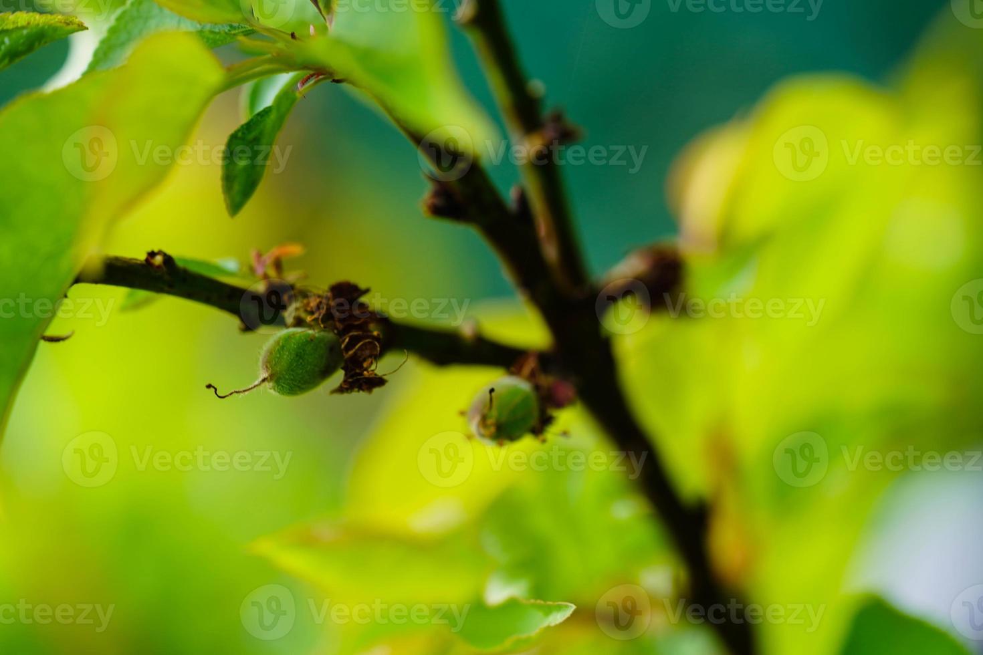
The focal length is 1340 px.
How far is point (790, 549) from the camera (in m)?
0.27
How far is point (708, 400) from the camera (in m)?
0.28
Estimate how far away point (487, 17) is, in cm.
20.7
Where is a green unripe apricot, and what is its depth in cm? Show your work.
Location: (297, 361)
Endpoints: (216, 395), (340, 343)
Apparent size = √((340 − 216)² + (395 − 343)²) = 134 px
Actual size ≈ 1.9 cm
Distance from the camera = focal length × actual size / apparent size = 1340 × 1.9 / 134 = 19.0 cm
